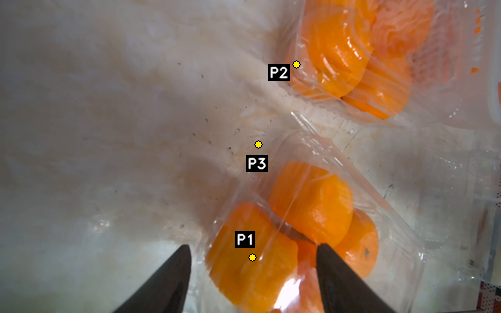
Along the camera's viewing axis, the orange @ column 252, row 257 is 12 cm out.
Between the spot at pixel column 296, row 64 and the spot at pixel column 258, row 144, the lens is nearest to the spot at pixel column 296, row 64.
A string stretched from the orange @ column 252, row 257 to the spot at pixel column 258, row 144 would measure 10 cm.
